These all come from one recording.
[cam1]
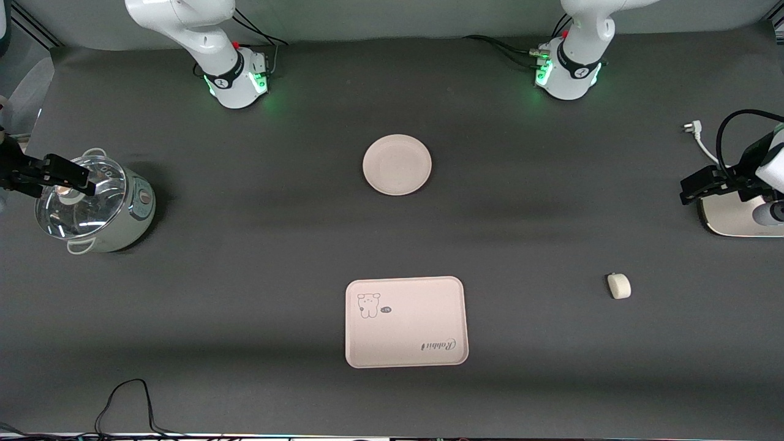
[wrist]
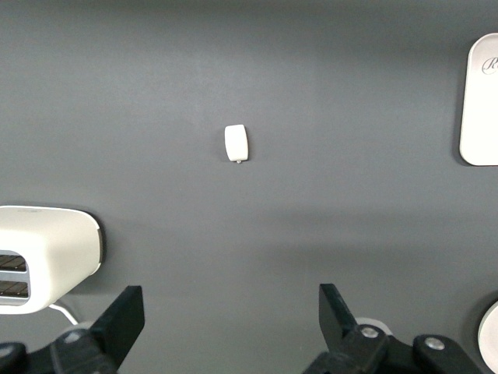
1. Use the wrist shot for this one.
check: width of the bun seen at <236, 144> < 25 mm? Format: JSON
{"estimate": false}
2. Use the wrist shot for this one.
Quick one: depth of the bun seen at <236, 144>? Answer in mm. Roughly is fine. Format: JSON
{"estimate_mm": 532}
